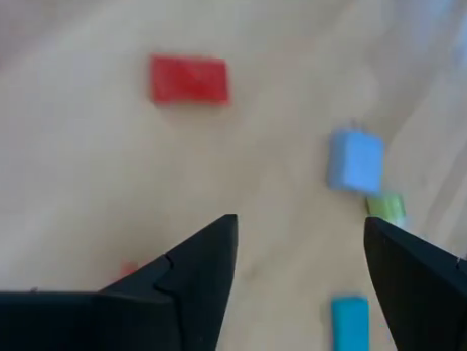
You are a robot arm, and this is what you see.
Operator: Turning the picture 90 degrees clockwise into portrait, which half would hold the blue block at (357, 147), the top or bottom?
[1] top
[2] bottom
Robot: [2] bottom
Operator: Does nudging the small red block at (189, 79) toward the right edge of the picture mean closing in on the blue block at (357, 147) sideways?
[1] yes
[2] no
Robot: [1] yes
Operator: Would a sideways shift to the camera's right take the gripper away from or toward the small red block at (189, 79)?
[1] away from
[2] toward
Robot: [1] away from
